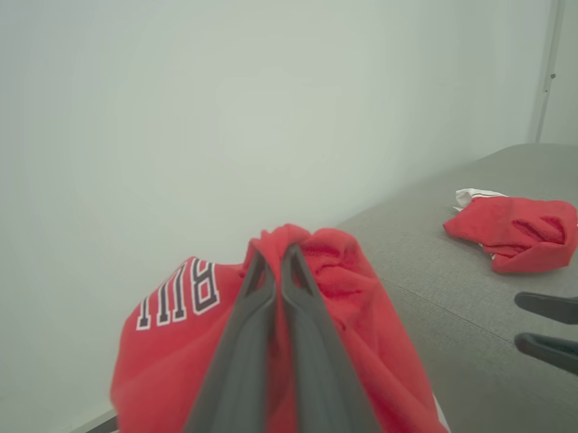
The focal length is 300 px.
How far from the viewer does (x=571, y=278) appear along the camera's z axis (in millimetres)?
377

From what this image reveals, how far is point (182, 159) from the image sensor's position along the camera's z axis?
0.554m

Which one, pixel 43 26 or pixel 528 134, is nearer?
pixel 43 26

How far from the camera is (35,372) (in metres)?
0.506

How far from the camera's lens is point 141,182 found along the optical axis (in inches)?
20.56

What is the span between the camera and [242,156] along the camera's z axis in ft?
2.053

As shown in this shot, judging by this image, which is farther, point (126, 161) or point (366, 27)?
point (366, 27)

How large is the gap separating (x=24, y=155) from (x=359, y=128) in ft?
2.346

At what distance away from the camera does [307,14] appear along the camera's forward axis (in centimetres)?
60.8

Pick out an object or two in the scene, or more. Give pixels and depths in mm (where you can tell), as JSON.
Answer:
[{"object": "seat cushion", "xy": [439, 282], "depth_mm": 434}, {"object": "red cloth", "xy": [168, 361]}]

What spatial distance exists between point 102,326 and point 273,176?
47.7cm

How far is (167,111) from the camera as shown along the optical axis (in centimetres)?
51.3

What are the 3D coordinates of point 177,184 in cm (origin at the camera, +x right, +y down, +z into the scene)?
(-21.4, -6.1, 56.3)

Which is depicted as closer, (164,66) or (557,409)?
(557,409)

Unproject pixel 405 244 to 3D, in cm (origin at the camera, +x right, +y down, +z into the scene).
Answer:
(21.1, 5.0, 52.9)

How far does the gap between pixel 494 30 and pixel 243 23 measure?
1.030 metres

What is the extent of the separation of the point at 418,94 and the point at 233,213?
0.683 meters

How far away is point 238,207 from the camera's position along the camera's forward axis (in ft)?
2.170
